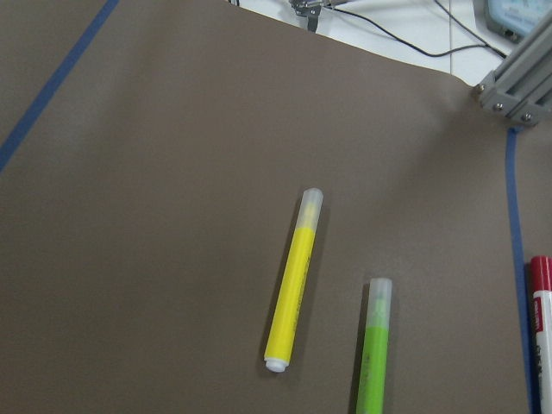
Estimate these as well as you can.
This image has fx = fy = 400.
- point (435, 159) vs point (166, 151) closest: point (166, 151)
- which farther point (130, 325) vs point (143, 114): point (143, 114)
- estimated depth of point (401, 356): 273 mm
